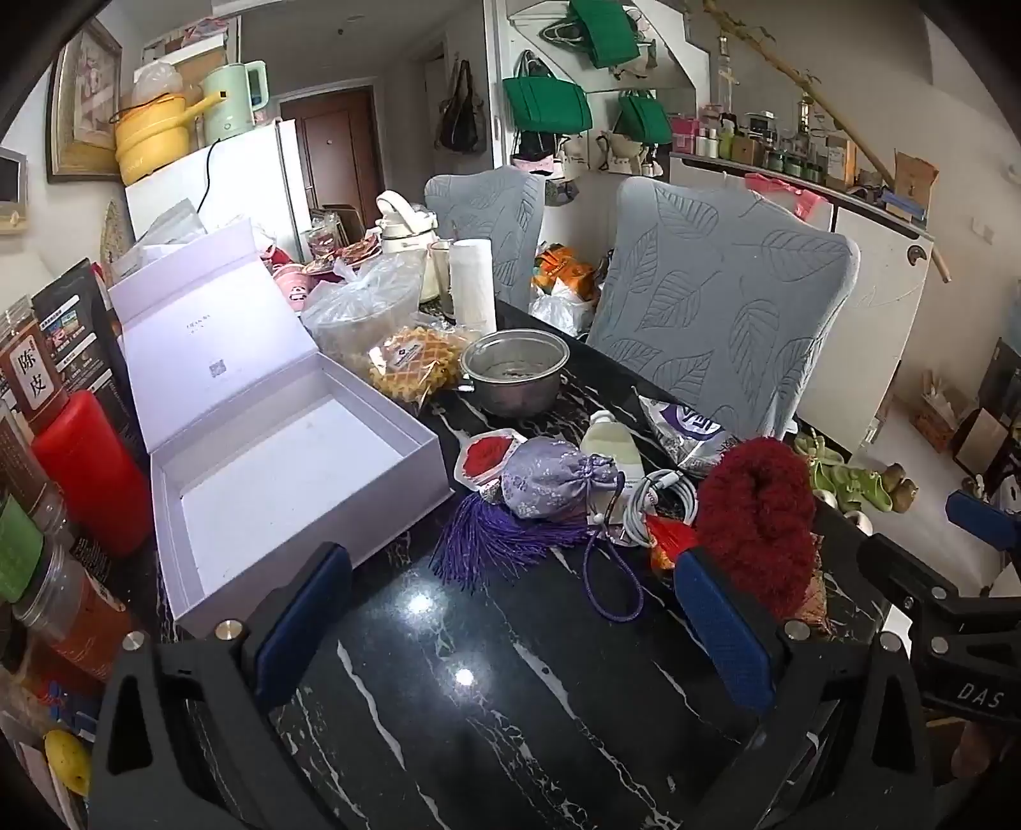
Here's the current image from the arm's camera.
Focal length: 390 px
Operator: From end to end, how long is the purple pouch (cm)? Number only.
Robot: 7.8
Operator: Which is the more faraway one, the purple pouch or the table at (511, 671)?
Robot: purple pouch
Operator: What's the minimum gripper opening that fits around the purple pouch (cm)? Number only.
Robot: 5.5
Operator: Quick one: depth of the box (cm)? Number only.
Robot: 33.2
